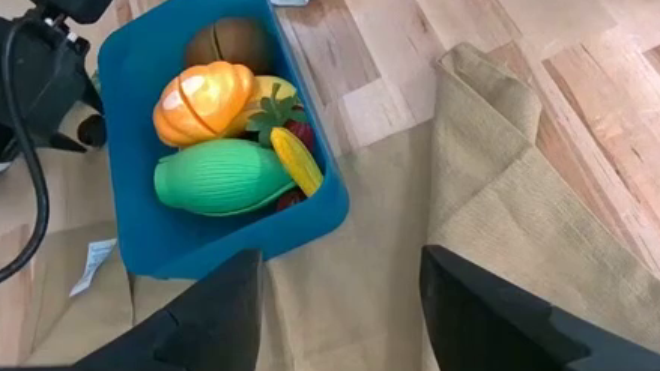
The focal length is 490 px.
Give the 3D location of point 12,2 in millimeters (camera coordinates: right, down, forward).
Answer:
(-343, -198, 502)

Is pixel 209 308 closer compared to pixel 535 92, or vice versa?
pixel 209 308

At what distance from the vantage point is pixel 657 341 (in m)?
0.23

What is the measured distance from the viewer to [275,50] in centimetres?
33.2

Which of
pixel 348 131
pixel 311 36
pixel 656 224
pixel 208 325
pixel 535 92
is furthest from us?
pixel 311 36

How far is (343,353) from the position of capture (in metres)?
0.28

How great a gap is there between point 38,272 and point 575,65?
0.40 m

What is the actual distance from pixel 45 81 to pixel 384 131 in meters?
0.20

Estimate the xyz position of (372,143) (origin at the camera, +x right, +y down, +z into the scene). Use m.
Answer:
(0.026, -0.027, 0.315)

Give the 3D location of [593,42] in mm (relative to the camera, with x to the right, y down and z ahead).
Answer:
(153, -84, 293)

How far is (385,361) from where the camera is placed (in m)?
0.27

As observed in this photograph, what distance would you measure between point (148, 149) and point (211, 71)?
7.4cm

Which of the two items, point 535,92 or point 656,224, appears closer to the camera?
point 656,224

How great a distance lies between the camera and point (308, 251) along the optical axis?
30.1 centimetres

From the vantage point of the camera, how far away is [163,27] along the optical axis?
0.34 m

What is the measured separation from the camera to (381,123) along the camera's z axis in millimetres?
317

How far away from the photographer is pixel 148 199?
0.30 metres

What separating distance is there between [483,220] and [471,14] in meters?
0.14

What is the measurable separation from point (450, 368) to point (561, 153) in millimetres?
221

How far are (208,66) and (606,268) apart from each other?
0.807 ft

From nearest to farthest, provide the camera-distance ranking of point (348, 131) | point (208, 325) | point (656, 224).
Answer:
1. point (208, 325)
2. point (656, 224)
3. point (348, 131)

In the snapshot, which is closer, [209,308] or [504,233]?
[209,308]

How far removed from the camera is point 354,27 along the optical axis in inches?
13.75
